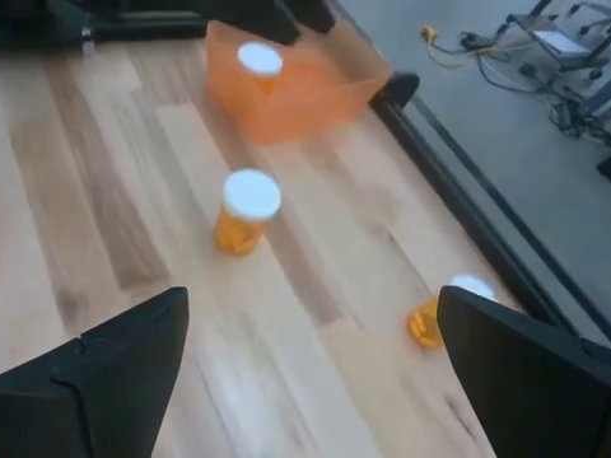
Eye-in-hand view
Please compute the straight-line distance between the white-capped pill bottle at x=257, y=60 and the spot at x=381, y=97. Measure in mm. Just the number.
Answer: 195
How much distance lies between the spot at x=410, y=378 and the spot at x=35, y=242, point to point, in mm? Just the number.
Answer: 322
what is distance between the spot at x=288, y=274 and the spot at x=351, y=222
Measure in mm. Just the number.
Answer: 99
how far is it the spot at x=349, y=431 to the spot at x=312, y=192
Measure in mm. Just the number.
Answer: 225
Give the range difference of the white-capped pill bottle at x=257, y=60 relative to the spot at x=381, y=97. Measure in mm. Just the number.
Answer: -133
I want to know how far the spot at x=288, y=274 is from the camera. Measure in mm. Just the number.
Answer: 363
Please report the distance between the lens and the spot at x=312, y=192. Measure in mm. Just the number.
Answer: 427
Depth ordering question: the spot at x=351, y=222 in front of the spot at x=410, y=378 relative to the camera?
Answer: no
